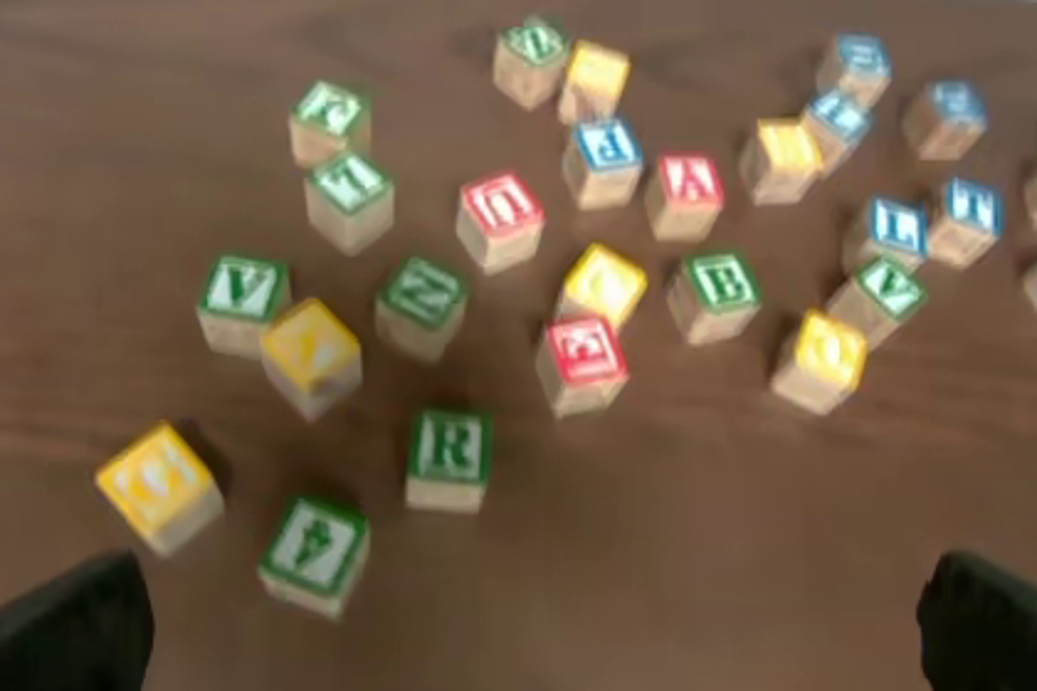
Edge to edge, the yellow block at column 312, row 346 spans 3.1 centimeters.
